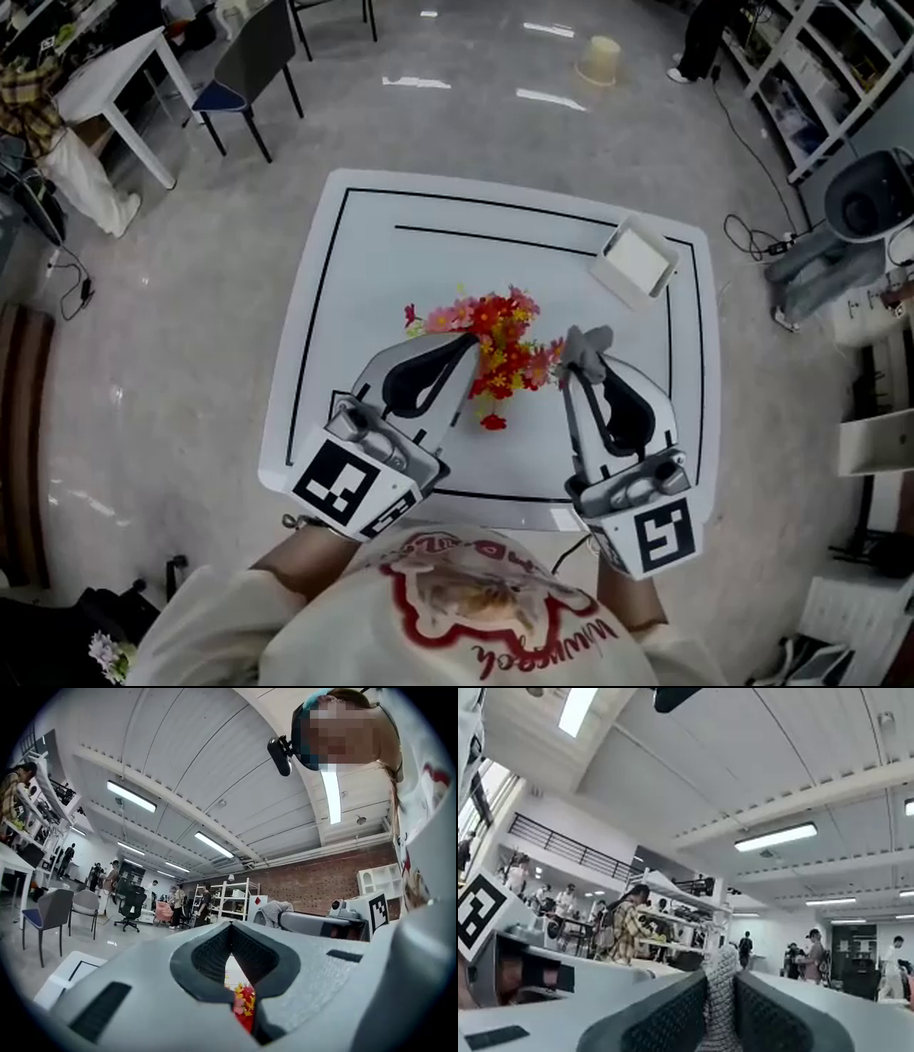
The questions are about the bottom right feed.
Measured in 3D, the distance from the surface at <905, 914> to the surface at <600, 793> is 706 cm.
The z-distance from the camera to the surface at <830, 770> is 173 cm.
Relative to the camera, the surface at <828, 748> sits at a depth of 152 cm.
